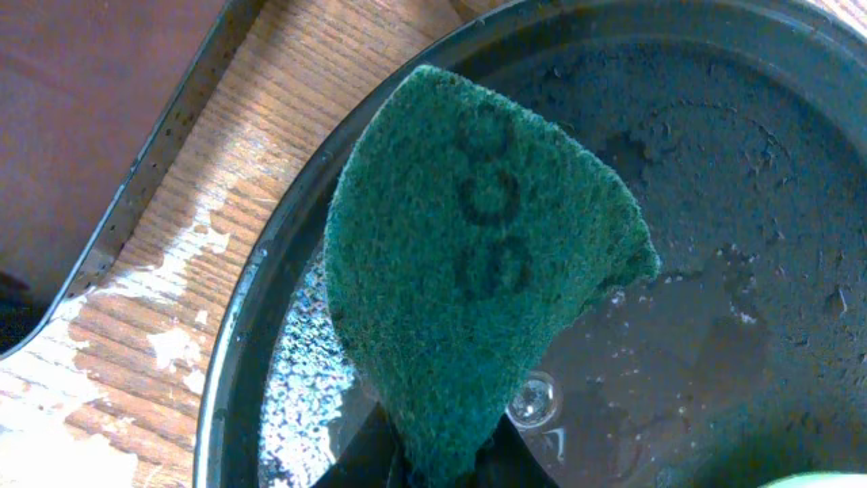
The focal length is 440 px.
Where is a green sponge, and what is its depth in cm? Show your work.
Position in the image: (485, 229)
Opposite edges: (355, 362), (568, 137)
Size in pixels = sqrt((568 - 355)^2 + (362 - 137)^2) = 310 px
Physical size: about 5.1 cm
Distance from the camera = focal length * physical size / size in pixels = 440 * 5.1 / 310 = 7.2 cm
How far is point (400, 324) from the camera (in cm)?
7.0
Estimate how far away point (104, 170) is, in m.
0.14
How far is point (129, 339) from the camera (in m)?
0.14
